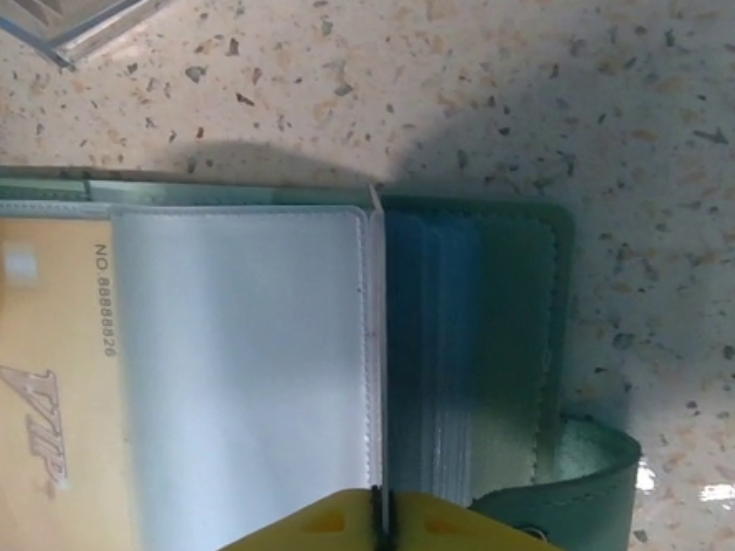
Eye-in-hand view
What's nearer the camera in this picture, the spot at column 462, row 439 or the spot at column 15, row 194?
spot at column 462, row 439
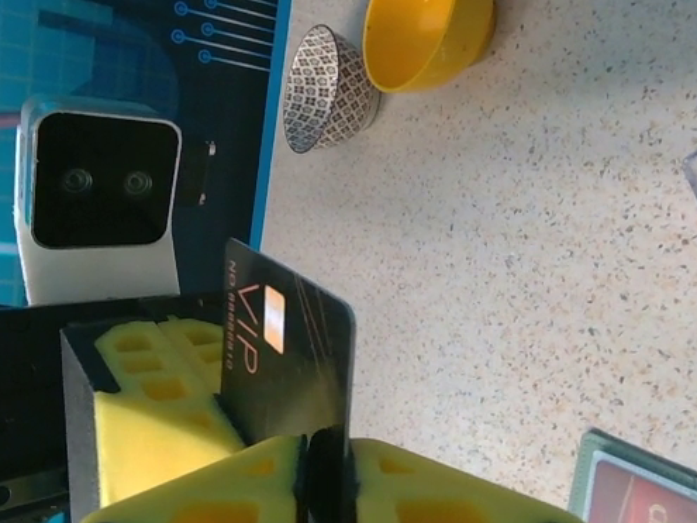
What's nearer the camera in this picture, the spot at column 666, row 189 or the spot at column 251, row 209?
spot at column 666, row 189
